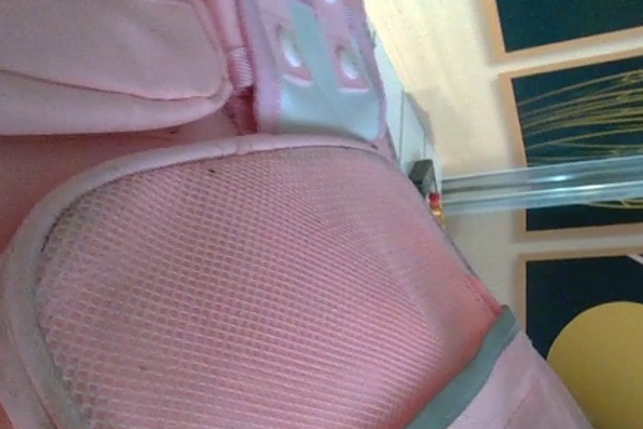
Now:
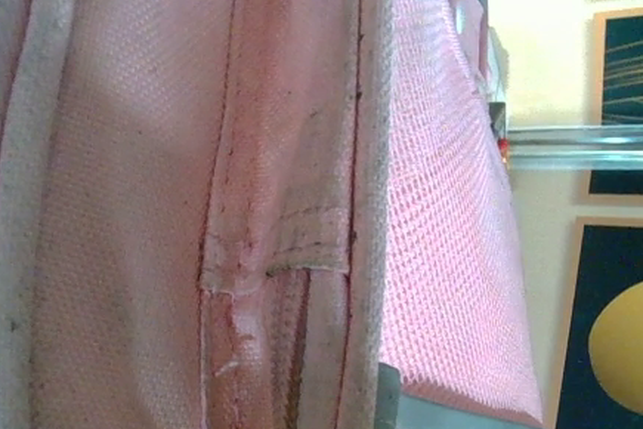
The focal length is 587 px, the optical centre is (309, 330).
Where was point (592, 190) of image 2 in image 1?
[528, 227]
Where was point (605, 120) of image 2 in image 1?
[529, 162]
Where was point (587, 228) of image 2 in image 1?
[529, 264]
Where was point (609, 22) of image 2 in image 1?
[514, 81]
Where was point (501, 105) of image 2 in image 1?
[429, 162]
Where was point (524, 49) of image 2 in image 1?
[442, 109]
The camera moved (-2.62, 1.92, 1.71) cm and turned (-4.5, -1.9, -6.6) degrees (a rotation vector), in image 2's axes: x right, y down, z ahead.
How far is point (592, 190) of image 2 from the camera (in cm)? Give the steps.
Match in image 1: (528, 227)
Lens distortion: small
With the camera's turn undone = (528, 227) rotated by (4.5, 1.9, 6.6) degrees = (567, 205)
Shift in x = 567 - 592 = -25 px
Pixels from centre = 567 - 309 = 258 px
Depth = (focal length * move right - pixels from centre * move ahead) / shift = (587 * (-2.62) - 258 * 1.71) / (-25) = (-1537.94 - 441.18) / (-25) = -1979.12 / (-25) = 79.2 cm
